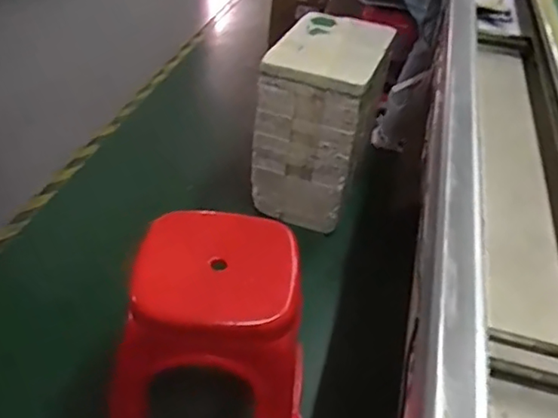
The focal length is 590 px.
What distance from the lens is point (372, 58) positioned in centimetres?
165.0

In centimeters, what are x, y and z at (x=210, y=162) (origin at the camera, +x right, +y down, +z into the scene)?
(-25.6, -17.2, 215.9)

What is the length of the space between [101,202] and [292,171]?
74.7 centimetres

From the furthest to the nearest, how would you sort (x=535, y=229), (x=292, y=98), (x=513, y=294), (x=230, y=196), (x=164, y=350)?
(x=230, y=196) → (x=292, y=98) → (x=164, y=350) → (x=535, y=229) → (x=513, y=294)

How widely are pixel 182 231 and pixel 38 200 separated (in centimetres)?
96.6

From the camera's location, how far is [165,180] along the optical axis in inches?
83.04

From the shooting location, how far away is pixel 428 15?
187.1 centimetres

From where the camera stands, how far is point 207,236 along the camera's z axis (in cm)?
102.3

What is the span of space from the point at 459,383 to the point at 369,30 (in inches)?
56.80

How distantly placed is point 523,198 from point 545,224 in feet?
0.176

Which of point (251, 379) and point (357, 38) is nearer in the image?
point (251, 379)

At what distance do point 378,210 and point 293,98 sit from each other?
0.406 m

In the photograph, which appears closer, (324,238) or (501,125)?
(501,125)

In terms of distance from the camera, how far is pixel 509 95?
1152 millimetres

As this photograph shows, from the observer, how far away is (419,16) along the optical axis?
189.6cm

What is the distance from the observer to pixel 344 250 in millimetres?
1651

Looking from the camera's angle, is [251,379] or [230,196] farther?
[230,196]

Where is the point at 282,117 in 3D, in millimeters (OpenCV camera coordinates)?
(8, -244, 1563)

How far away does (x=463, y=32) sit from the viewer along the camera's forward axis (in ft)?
3.504

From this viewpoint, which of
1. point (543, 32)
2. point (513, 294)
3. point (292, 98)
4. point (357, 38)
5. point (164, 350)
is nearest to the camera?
point (513, 294)

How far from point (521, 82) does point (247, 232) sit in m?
0.634

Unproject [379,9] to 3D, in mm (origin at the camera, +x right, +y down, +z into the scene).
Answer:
(339, -678, 2023)

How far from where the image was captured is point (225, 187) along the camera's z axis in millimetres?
2162
